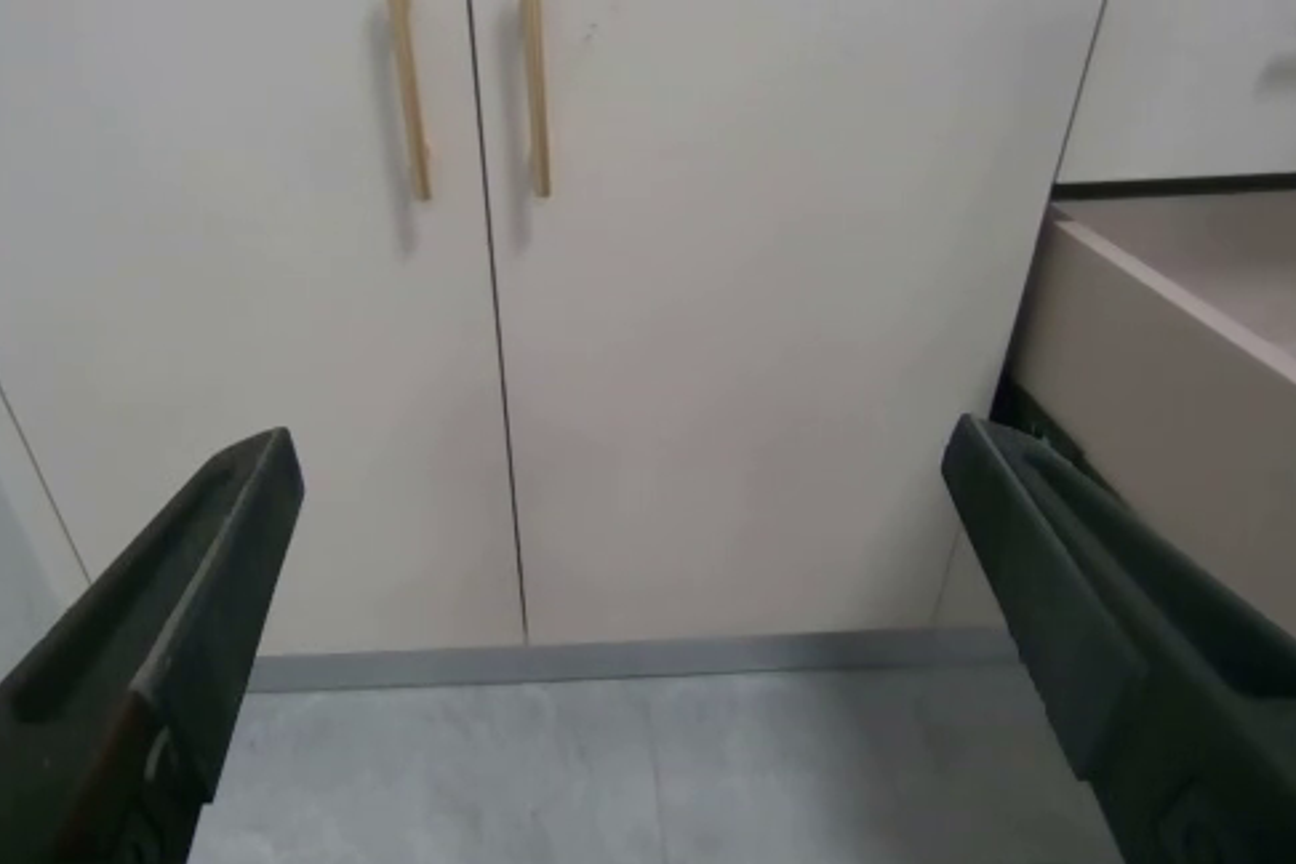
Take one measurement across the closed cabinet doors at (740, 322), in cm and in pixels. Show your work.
Physical size ≈ 40.0 cm
Opposite edges: (500, 322), (1009, 322)
Size in the image = 1009 − 500 = 509 px
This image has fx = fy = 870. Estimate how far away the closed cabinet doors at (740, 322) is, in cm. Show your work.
Distance = focal length × physical size ÷ size in the image = 870 × 40.0 ÷ 509 = 68.4 cm
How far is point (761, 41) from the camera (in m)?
0.553
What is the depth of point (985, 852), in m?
0.773
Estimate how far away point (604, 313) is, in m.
0.663
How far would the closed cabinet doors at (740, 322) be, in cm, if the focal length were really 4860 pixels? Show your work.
Distance = focal length × physical size ÷ size in the image = 4860 × 40.0 ÷ 509 = 381.9 cm
